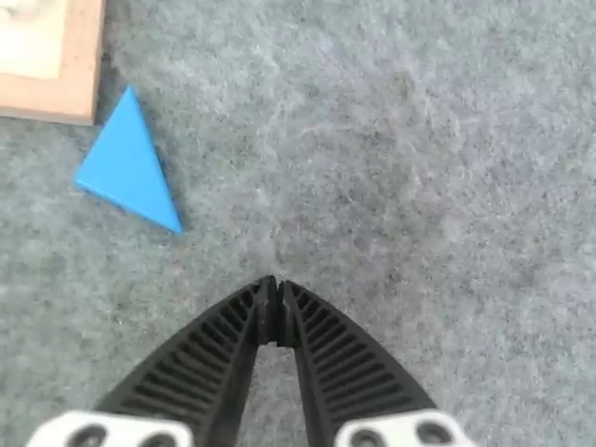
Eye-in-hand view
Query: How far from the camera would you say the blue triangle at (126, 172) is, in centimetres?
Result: Close to 13.0 cm.
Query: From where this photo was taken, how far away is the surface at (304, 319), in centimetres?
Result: About 11.3 cm.
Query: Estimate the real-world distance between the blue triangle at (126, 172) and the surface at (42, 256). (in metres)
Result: Just about 0.035 m.
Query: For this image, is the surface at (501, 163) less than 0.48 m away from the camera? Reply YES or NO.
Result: YES
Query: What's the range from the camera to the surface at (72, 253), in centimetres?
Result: The surface at (72, 253) sits about 13.1 cm away.
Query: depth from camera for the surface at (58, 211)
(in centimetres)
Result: About 13.1 cm.
